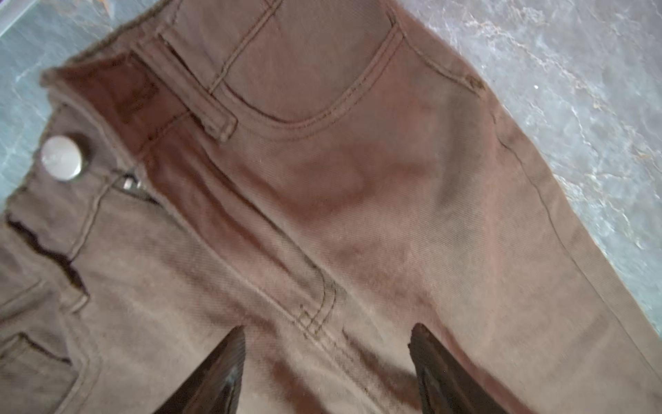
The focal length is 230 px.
From the camera's view, which way would the round silver button at pixel x=60, y=151 have to be slid to move it toward the gripper, left or right?
Answer:
right
In a vertically flipped version of this photo, is the round silver button at pixel x=60, y=151 on the right or left?
Answer:
left
